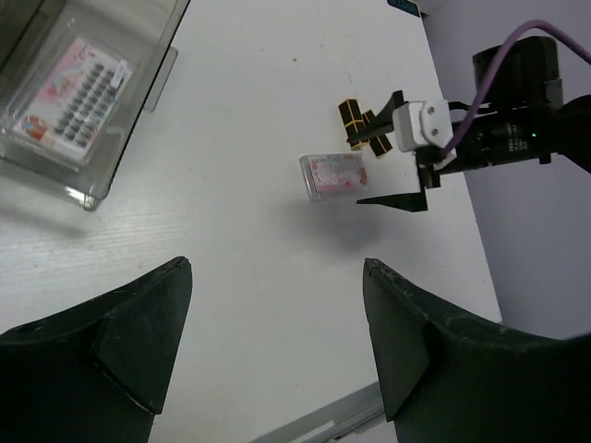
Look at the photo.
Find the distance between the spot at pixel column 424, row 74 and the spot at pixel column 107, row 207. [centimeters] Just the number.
66.6

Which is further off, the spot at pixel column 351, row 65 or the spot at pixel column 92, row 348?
spot at pixel column 351, row 65

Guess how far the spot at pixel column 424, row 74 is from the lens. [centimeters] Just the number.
74.1

